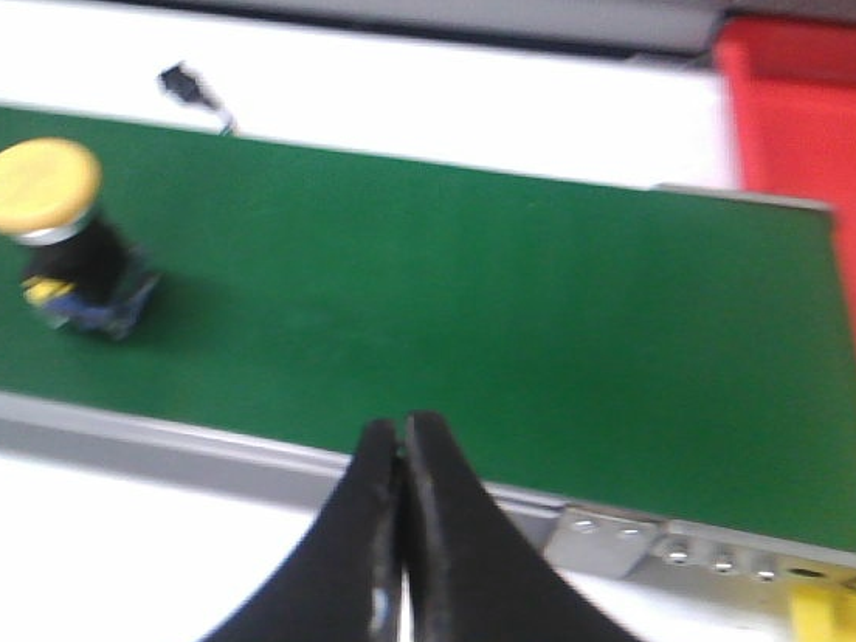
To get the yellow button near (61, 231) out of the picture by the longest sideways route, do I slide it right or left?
right

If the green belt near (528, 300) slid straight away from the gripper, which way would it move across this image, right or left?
right

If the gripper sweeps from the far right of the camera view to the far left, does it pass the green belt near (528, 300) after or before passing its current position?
before

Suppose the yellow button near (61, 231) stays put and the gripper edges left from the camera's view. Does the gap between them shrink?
yes

